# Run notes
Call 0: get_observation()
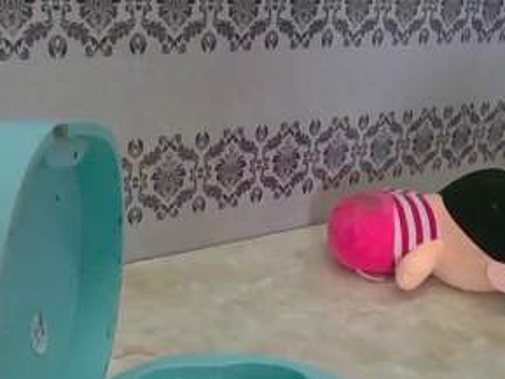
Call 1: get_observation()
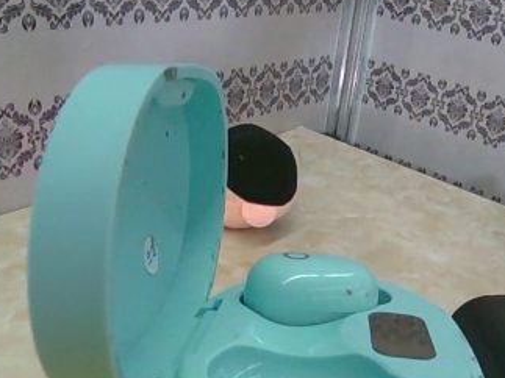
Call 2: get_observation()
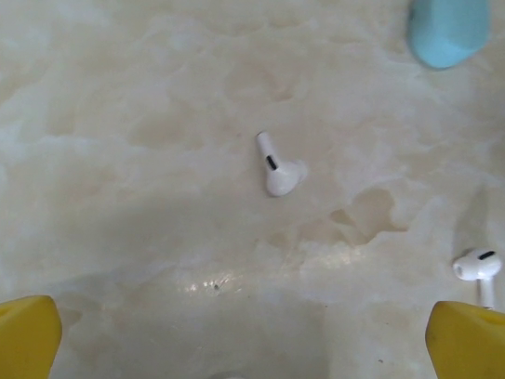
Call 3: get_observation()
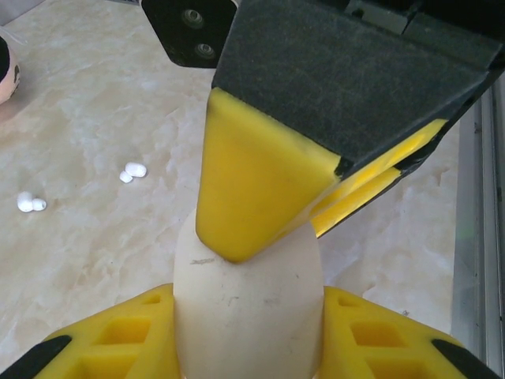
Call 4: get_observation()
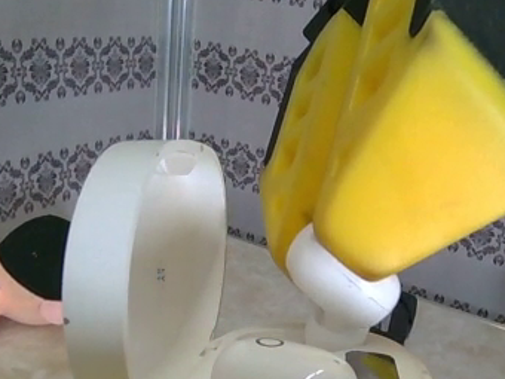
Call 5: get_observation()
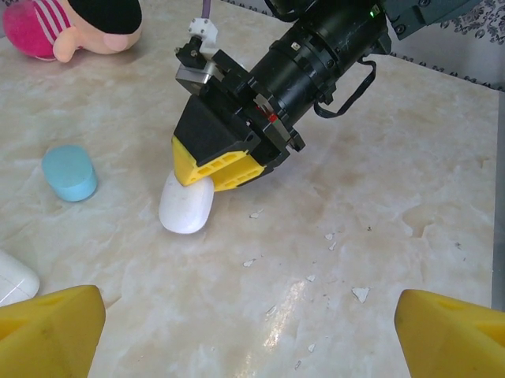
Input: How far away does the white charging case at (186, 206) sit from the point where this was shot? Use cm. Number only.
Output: 25.4
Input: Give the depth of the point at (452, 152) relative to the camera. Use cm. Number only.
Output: 38.9
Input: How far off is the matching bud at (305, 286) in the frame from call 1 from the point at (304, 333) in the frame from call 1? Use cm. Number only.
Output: 0.8
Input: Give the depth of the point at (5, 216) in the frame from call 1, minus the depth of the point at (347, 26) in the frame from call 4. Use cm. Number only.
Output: 47.0
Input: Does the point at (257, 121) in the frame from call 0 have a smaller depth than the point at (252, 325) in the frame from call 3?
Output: No.
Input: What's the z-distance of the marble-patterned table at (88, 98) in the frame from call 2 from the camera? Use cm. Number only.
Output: 16.6
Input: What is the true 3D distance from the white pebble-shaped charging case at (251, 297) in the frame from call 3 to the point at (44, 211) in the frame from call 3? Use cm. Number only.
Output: 29.9
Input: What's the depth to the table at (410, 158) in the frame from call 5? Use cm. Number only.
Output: 37.5
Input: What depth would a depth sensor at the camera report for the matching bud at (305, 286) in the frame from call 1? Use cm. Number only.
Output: 9.0
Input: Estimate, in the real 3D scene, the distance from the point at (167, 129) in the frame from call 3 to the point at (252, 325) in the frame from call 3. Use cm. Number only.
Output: 31.8
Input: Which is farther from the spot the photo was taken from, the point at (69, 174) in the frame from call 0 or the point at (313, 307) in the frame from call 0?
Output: point at (313, 307) in the frame from call 0
